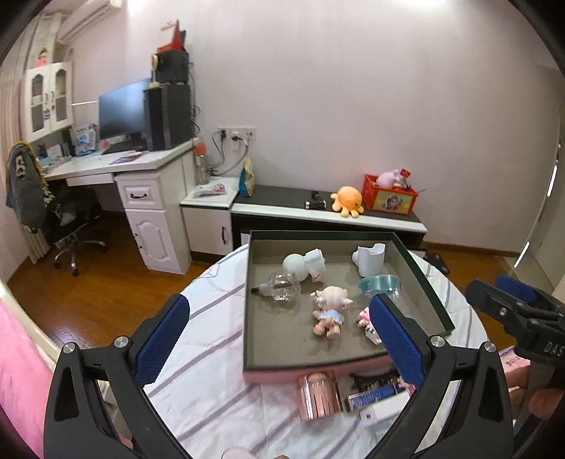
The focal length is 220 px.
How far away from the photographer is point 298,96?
3.655 feet

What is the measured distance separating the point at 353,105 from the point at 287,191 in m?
0.70

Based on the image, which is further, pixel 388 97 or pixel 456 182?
pixel 456 182

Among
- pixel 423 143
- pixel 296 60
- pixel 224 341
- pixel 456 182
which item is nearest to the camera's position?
pixel 224 341

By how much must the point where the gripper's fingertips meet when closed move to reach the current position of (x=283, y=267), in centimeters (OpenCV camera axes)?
(1.0, 2.1, 20.6)

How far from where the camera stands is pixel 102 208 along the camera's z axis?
5.494ft

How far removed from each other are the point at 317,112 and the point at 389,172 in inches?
22.81

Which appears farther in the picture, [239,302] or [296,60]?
[296,60]

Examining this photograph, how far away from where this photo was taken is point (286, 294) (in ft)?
1.02

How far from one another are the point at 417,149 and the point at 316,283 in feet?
4.60

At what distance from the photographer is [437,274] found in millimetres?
366

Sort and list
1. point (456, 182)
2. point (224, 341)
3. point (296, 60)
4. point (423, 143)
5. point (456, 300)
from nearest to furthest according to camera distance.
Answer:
point (224, 341) < point (456, 300) < point (296, 60) < point (423, 143) < point (456, 182)

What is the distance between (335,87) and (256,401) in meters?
1.42

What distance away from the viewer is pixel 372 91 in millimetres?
1036

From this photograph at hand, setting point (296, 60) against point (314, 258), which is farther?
point (296, 60)

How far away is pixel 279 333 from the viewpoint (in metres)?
0.27

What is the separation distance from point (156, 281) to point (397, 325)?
140.8 centimetres

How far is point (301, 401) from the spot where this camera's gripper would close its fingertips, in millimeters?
150

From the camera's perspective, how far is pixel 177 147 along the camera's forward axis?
105.2 centimetres

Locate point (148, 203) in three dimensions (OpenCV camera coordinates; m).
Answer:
(-0.657, -0.147, 0.968)

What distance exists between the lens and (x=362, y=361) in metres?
0.19

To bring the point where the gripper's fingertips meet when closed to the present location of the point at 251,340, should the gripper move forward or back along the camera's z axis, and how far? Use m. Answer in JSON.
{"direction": "forward", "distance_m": 0.124}

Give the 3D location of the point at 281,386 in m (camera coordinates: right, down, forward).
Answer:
(0.005, 0.181, 0.209)

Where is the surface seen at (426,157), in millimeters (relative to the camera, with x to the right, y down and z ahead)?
(1057, -532, 1212)

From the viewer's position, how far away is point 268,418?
0.567 ft

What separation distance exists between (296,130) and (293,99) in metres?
0.20

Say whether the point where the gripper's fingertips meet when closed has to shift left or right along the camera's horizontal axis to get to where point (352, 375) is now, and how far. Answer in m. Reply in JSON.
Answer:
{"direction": "right", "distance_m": 0.093}
